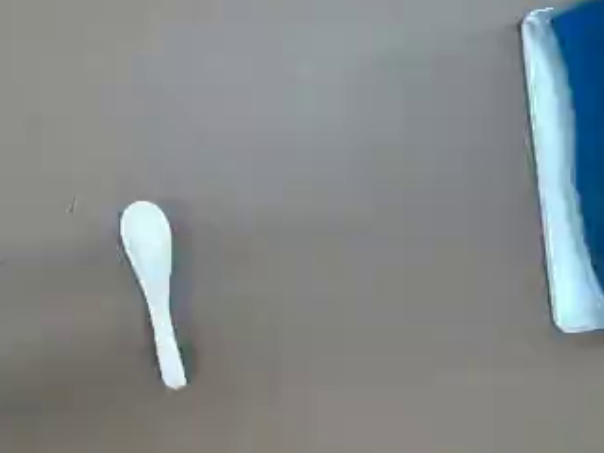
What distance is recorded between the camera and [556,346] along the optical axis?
1.915ft

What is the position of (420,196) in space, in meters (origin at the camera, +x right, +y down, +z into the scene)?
(0.086, -0.022, 0.559)

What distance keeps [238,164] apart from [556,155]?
23.0 cm

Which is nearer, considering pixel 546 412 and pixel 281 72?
pixel 281 72

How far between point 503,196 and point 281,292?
0.586ft

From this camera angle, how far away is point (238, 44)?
20.91 inches

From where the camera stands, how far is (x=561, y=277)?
56.8cm

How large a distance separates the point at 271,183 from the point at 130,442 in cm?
23.0

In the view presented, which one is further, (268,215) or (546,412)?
(546,412)

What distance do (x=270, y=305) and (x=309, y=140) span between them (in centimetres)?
12.8

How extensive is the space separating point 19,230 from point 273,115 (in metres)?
0.209

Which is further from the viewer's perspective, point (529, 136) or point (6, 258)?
point (529, 136)

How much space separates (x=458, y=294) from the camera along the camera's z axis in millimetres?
571

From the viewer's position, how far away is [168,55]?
526 mm

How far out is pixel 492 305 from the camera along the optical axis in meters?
0.574

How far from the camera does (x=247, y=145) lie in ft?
1.773

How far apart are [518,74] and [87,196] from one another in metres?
0.328

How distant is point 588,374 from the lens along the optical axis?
23.19 inches

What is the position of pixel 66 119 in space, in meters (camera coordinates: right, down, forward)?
(-0.174, -0.080, 0.523)

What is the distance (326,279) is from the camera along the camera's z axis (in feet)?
1.831

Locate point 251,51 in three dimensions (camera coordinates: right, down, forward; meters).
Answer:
(-0.038, -0.127, 0.533)
